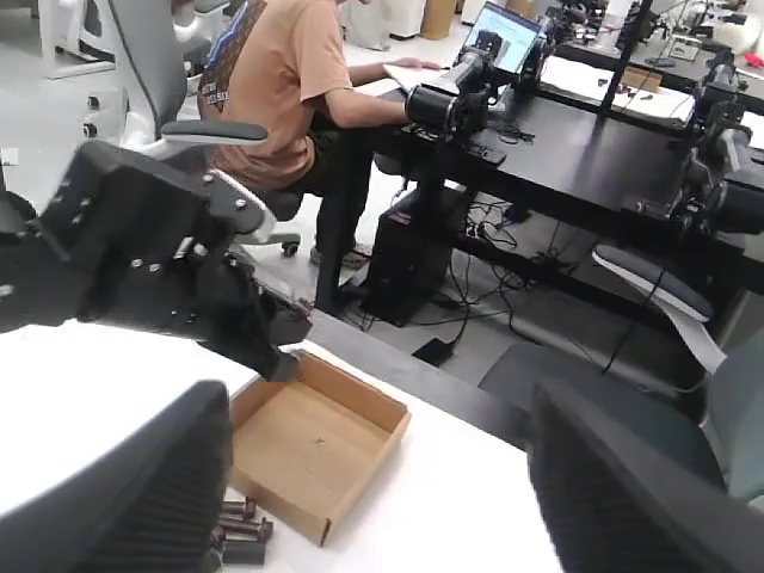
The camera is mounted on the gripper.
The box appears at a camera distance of 19.8in.
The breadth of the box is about 6.2in.
